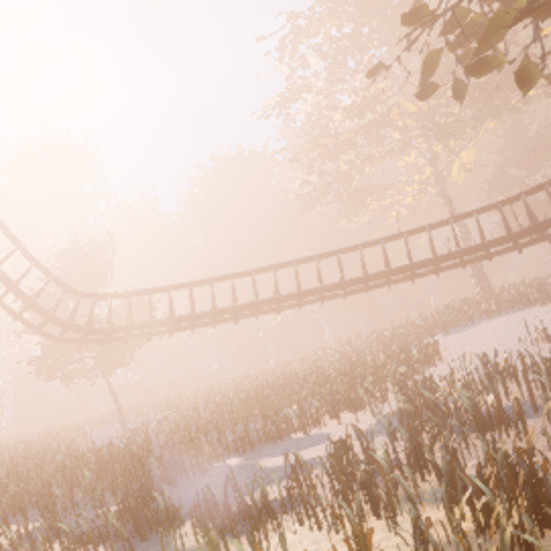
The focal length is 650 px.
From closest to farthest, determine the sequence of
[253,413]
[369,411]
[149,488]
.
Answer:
[149,488] < [369,411] < [253,413]

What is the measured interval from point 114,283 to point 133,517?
55.4 m

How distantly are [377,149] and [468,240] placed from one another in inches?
443

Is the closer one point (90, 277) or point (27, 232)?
point (90, 277)

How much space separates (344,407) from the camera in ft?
83.6

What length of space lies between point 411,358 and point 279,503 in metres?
18.0

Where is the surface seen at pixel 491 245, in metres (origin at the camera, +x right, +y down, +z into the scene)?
(7.89, -0.85, 27.16)

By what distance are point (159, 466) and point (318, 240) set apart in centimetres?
6132

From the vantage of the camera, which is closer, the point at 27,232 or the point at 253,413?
the point at 253,413

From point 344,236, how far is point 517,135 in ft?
68.2

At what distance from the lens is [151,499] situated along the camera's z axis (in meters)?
17.0

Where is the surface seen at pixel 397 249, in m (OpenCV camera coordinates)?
(12.13, -2.09, 73.39)

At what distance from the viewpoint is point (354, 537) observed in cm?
1058

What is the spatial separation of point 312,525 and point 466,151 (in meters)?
45.6

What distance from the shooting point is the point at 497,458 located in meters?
11.6

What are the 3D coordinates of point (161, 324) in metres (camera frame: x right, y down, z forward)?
(-4.73, 2.06, 26.09)

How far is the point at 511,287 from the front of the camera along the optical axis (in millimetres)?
49315

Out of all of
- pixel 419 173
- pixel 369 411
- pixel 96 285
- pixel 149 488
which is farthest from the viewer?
pixel 419 173

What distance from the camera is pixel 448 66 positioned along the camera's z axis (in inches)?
1674

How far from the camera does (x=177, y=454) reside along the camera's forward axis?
19.6 meters

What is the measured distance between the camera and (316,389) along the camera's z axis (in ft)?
91.4

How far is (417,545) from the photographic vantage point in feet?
27.8

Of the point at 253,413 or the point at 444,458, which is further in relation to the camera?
the point at 253,413
